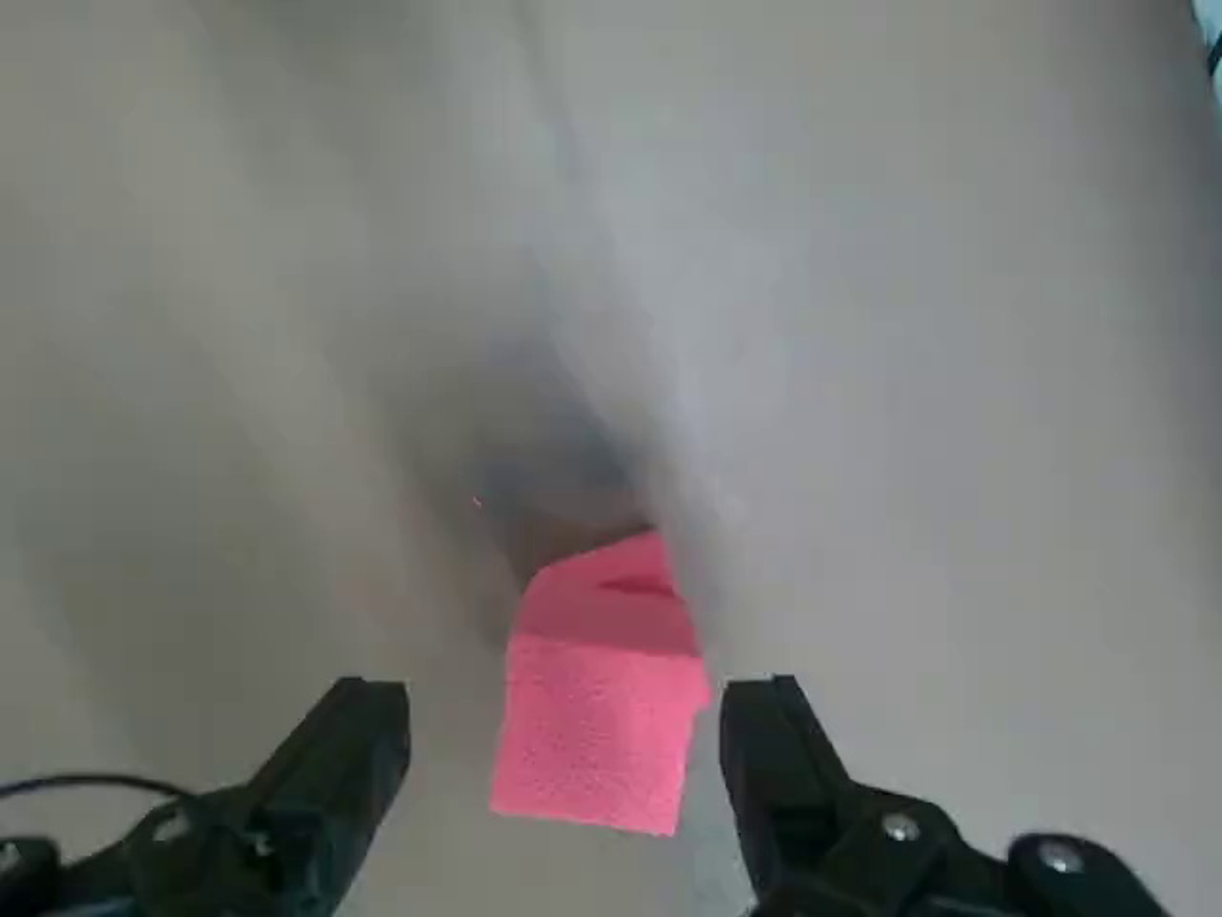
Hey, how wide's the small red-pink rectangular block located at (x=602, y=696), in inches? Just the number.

2.5

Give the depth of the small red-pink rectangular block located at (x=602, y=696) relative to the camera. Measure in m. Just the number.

0.229

